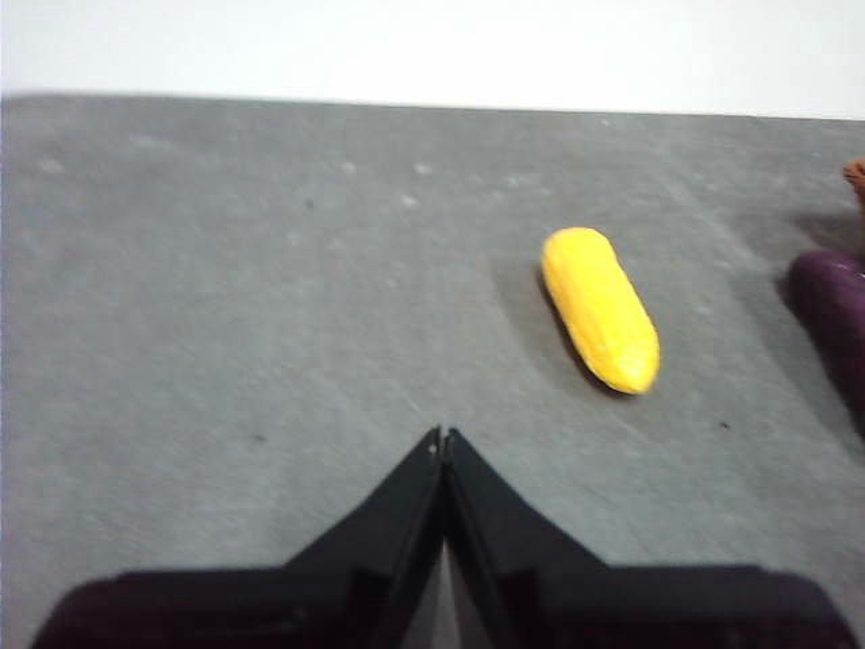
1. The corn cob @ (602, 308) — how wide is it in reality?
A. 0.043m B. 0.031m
A. 0.043m
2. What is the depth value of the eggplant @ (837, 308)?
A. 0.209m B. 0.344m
B. 0.344m
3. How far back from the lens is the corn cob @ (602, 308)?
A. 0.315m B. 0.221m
A. 0.315m
